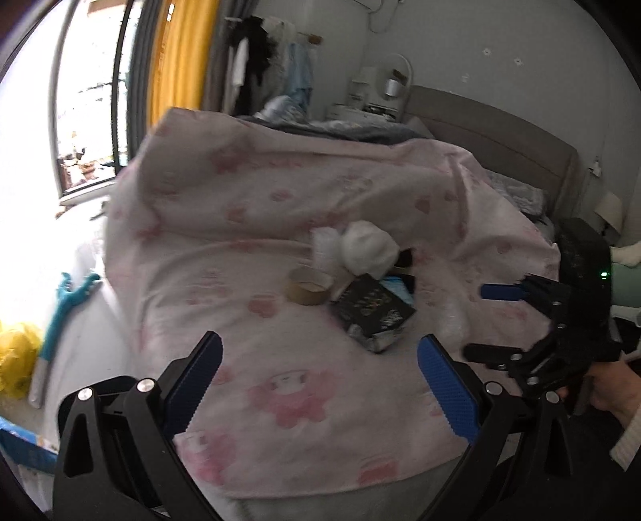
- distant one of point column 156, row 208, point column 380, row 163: point column 380, row 163
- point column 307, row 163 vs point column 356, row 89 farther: point column 356, row 89
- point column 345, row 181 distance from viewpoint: 0.341m
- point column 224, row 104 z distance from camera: 1.410m
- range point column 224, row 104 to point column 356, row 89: 1.484m
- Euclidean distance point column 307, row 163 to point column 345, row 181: 0.071m
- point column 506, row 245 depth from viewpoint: 0.323m
